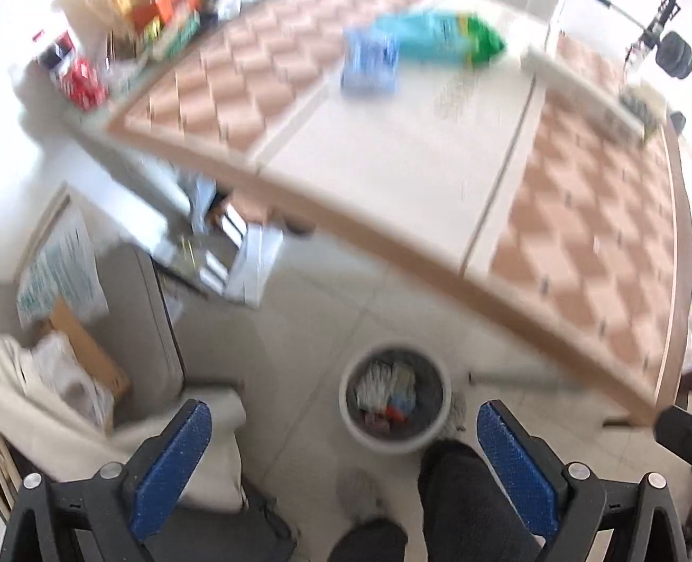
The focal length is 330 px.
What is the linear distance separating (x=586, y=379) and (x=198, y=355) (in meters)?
1.04

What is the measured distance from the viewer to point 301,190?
0.30m

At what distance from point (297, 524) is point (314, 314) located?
679 millimetres

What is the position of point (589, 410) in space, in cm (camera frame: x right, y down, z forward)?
(88.0, 44.2, 85.2)

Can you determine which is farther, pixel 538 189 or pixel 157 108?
pixel 157 108

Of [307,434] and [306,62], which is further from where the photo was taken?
[307,434]

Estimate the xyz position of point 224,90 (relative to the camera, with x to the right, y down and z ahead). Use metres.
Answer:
(-0.161, -0.262, 0.363)

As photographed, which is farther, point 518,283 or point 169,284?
point 169,284

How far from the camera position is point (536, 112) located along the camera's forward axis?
334mm

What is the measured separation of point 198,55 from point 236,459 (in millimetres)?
914

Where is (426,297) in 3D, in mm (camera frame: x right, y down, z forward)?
(257, 50, 1008)

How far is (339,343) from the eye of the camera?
97.2cm

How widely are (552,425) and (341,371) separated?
74.9 cm

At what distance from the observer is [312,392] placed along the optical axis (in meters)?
0.93

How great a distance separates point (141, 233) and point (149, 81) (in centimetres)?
63.2

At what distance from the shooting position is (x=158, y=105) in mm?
367

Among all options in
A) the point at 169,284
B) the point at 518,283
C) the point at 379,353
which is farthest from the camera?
the point at 169,284

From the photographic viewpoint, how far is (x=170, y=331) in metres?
0.59

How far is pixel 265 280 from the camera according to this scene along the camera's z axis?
102.6 cm

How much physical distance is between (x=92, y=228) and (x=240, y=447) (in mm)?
764

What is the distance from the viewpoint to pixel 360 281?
103.4 cm

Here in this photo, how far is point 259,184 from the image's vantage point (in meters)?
0.31

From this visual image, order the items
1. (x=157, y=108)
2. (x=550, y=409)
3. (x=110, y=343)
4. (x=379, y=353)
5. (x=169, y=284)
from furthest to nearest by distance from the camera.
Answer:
(x=169, y=284) → (x=550, y=409) → (x=379, y=353) → (x=110, y=343) → (x=157, y=108)
